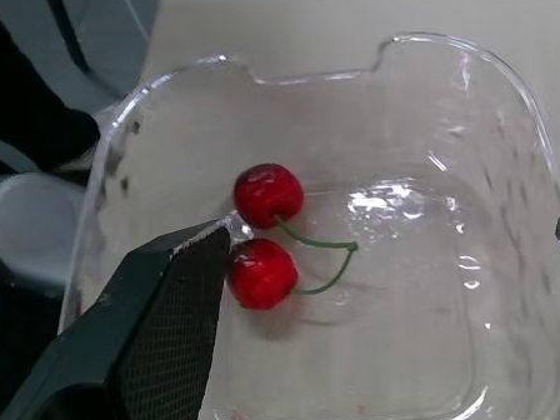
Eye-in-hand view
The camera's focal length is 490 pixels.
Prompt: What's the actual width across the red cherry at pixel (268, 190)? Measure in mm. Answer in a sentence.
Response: I'd estimate 29 mm.

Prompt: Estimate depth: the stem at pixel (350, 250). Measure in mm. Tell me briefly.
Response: Maybe 222 mm.

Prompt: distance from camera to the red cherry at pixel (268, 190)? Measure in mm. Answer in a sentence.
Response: It's roughly 210 mm from the lens.

